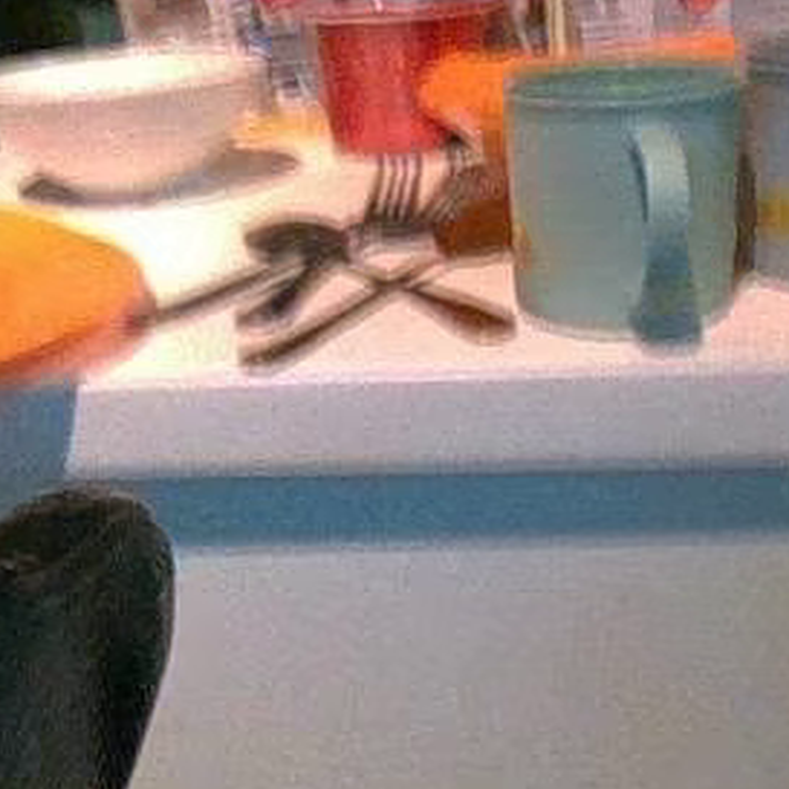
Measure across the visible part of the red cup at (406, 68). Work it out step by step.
Physical size: about 8.1 cm
Edge pixels: (404, 1), (410, 151)
Size in the image = sqrt((410 - 404)^2 + (151 - 1)^2) = 150 px
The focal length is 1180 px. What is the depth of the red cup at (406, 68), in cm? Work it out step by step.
Distance from the camera = focal length * physical size / size in the image = 1180 * 8.1 / 150 = 63.7 cm
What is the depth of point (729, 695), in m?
0.425
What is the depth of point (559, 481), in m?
0.398
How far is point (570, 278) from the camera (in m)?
0.390
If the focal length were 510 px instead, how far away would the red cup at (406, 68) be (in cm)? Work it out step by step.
Distance from the camera = focal length * physical size / size in the image = 510 * 8.1 / 150 = 27.5 cm
